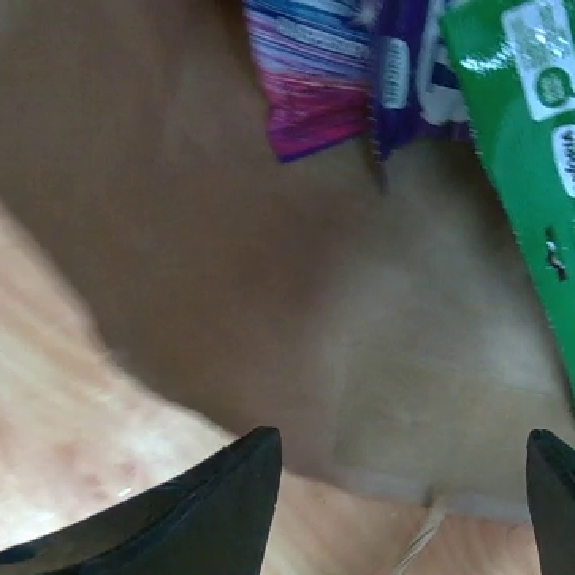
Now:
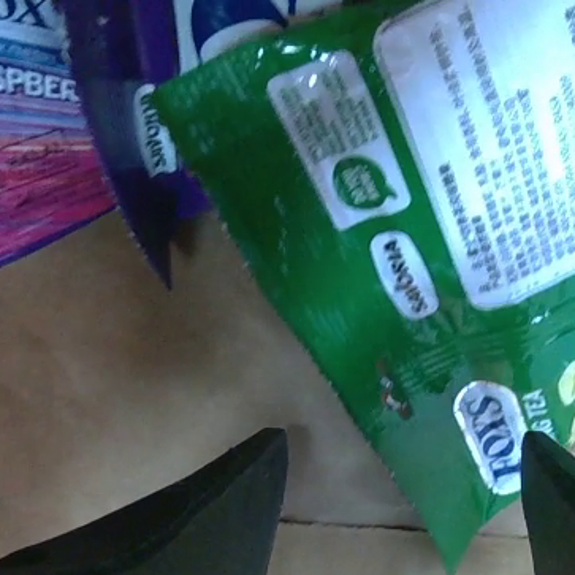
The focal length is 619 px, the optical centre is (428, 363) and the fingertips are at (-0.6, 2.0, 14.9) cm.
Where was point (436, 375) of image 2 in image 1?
out of view
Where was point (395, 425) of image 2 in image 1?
[553, 282]
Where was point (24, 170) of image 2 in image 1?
[308, 98]
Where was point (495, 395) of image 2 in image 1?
out of view
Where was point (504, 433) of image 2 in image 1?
out of view
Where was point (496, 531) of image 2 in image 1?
out of view
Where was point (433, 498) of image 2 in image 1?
out of view
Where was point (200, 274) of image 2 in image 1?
[405, 190]
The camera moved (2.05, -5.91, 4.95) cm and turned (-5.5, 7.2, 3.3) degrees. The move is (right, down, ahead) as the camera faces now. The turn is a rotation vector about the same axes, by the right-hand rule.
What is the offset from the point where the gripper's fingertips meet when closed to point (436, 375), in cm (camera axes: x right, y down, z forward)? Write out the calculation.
Same point in image 1: out of view, so can't triangulate
Depth by eye ≈ 14.1 cm
Right of the camera = (x - centre x) × depth / focal length = (436 - 428) × 14.1 / 619 = 0.2 cm
Down from the camera = (y - centre y) × depth / focal length = (375 - 363) × 14.1 / 619 = 0.3 cm
Offset = (right, down, depth) - fingertips = (0.2, 0.3, 14.1) - (-0.6, 2.0, 14.9) = (0.8, -1.7, -0.8) cm
If I closed now, would that point be between the fingertips? maybe
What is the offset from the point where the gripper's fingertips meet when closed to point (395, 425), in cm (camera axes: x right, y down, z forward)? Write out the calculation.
Same point in image 1: (553, 282)
Lens distortion: small
With the camera's turn undone = (553, 282) rotated by (5.5, -7.2, -3.3) degrees = (469, 218)
Parallax in y = 218 - 425 = -207 px
Pixels from centre = 218 - 363 = -145 px
Depth = (focal length × move down - pixels from centre × move ahead) / parallax = (619 × (-5.91) - (-145) × 4.95) / (-207) = (-3658.29 - (-717.75)) / (-207) = -2940.54 / (-207) = 14.2 cm
Right of the camera = (x - centre x) × depth / focal length = (395 - 428) × 14.2 / 619 = -0.8 cm
Down from the camera = (y - centre y) × depth / focal length = (425 - 363) × 14.2 / 619 = 1.4 cm
Offset = (right, down, depth) - fingertips = (-0.8, 1.4, 14.2) - (-0.6, 2.0, 14.9) = (-0.2, -0.6, -0.7) cm
If I closed now, would that point be between the fingertips? yes
